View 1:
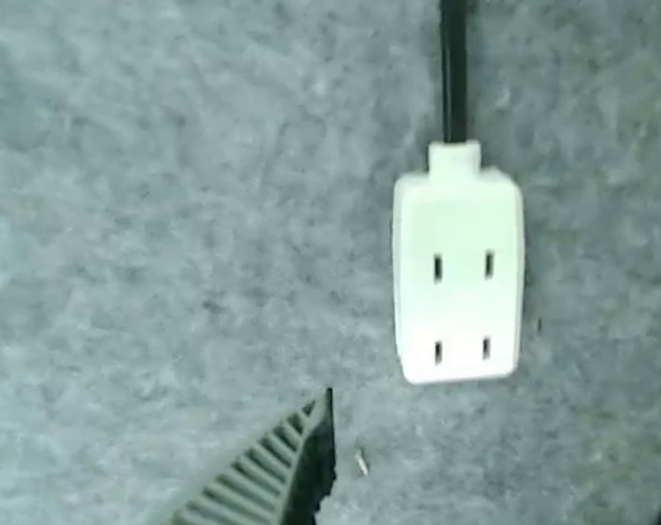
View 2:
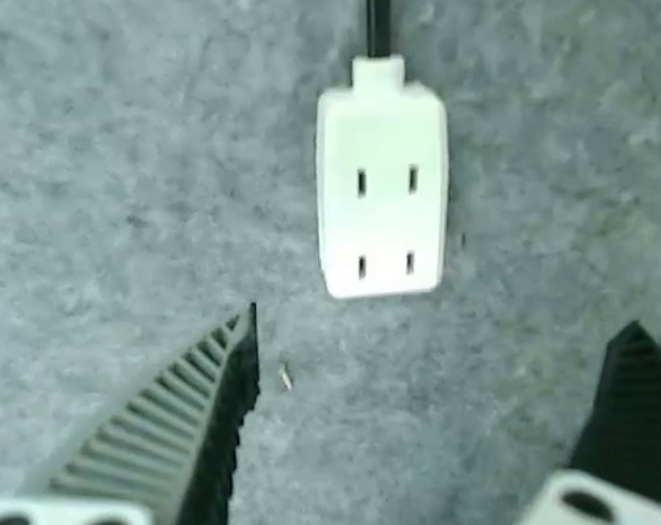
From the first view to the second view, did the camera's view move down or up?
Down.
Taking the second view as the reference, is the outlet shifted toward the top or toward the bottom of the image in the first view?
Toward the bottom.
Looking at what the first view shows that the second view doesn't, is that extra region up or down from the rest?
Up.
